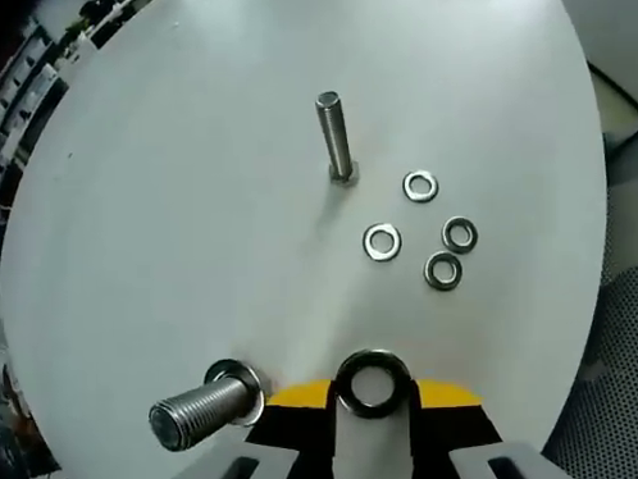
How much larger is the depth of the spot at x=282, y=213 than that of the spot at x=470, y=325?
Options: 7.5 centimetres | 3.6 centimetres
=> 3.6 centimetres
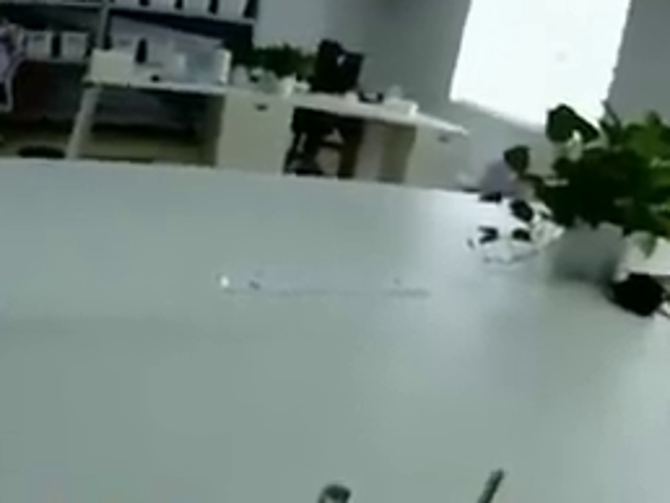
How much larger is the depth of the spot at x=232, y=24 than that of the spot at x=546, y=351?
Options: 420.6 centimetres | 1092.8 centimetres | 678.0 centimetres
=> 420.6 centimetres
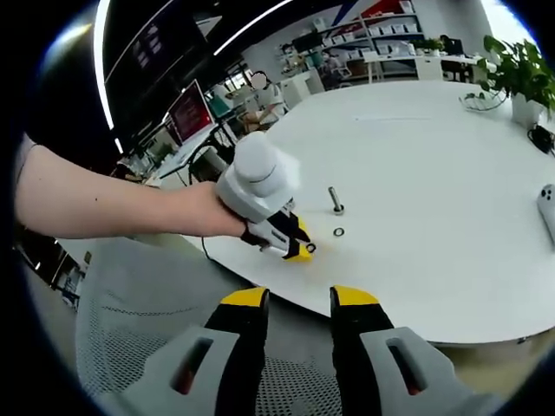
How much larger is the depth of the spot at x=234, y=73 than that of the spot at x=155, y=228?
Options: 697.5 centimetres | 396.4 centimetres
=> 396.4 centimetres
